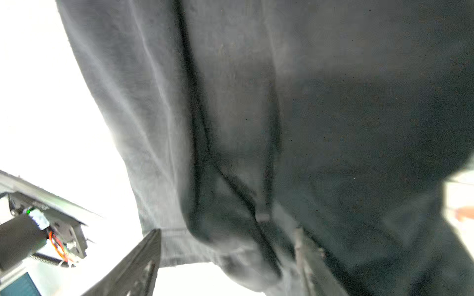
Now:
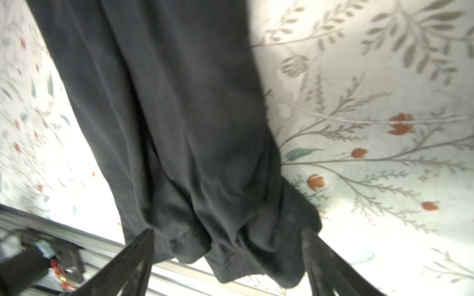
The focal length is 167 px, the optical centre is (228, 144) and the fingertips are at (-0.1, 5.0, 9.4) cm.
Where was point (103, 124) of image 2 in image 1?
[121, 79]
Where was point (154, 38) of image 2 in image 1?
out of view
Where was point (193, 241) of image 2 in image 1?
[264, 265]
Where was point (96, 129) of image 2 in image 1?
[109, 85]
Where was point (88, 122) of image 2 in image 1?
[96, 73]
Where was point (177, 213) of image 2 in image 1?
[237, 224]
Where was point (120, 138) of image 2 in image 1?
[151, 104]
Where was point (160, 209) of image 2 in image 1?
[209, 214]
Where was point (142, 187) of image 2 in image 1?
[189, 184]
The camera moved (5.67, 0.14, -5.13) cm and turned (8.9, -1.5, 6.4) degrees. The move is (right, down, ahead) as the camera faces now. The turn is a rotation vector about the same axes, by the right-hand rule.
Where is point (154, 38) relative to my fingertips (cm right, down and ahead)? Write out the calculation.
Match in image 1: out of view, so can't triangulate
Depth by eye ~ 11.3 cm
Right of the camera ~ -5.1 cm
Down from the camera ~ -6.7 cm
From the fingertips = (right, down, depth) - fingertips = (-5.1, -6.7, 11.3) - (-0.1, 5.0, 9.4) = (-5.0, -11.7, 1.9) cm
Between the fingers? no
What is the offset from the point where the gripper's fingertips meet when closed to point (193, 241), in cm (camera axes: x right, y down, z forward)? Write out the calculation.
Match in image 1: (264, 265)
Lens distortion: small
Without the rotation = (264, 265) rotated by (-8.9, 1.5, -6.4) degrees = (291, 305)
Shift in x = 291 - 193 = 98 px
Pixels from centre = 291 - 228 = 63 px
Depth = (focal length * move right - pixels from centre * move ahead) / shift = (167 * 5.67 - 63 * (-5.13)) / 98 = (946.89 - (-323.19)) / 98 = 1270.08 / 98 = 13.0 cm
Right of the camera ~ -2.8 cm
Down from the camera ~ 7.1 cm
From the fingertips = (right, down, depth) - fingertips = (-2.8, 7.1, 13.0) - (-0.1, 5.0, 9.4) = (-2.7, 2.1, 3.6) cm
Between the fingers? no
